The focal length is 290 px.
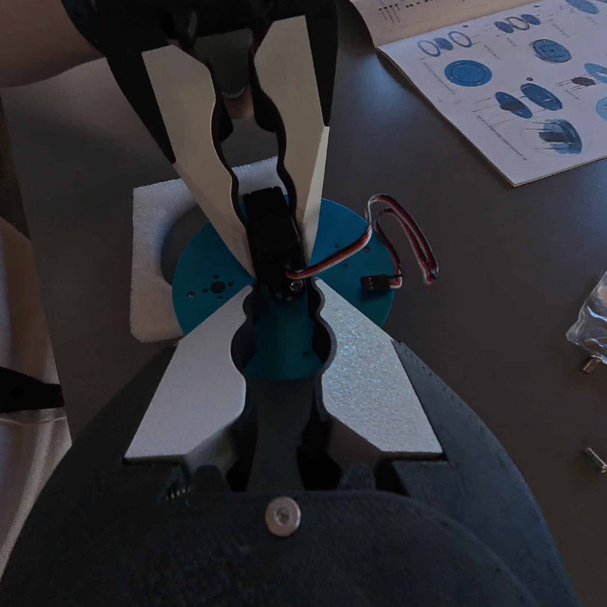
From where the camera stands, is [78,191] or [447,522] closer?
[447,522]

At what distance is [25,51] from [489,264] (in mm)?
353

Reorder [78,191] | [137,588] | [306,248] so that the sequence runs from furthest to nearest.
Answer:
[78,191] > [306,248] > [137,588]

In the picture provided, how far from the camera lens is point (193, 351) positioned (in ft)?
0.294

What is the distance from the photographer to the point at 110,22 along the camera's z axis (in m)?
0.112

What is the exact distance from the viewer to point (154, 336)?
0.159 metres

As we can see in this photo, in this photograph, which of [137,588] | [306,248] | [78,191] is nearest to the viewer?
[137,588]

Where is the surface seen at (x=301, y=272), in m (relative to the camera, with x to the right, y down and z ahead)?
(-0.001, -0.014, 0.137)

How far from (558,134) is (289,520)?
0.314 m

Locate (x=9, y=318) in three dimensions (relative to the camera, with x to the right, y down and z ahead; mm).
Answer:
(-195, 10, 183)

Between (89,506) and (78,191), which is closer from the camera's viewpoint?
(89,506)

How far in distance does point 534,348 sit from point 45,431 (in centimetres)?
28.4

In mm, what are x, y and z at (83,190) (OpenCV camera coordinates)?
(-174, -88, 224)

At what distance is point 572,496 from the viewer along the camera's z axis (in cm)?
13.1

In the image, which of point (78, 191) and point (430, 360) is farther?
point (78, 191)

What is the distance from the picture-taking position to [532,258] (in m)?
0.187

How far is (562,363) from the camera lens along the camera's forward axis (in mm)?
157

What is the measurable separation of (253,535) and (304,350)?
0.095 m

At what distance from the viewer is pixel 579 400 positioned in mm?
149

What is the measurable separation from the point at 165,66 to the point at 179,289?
0.319 ft

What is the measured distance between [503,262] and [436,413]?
15.2cm

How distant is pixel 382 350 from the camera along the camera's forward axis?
9.3 centimetres

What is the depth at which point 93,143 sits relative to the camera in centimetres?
25.0
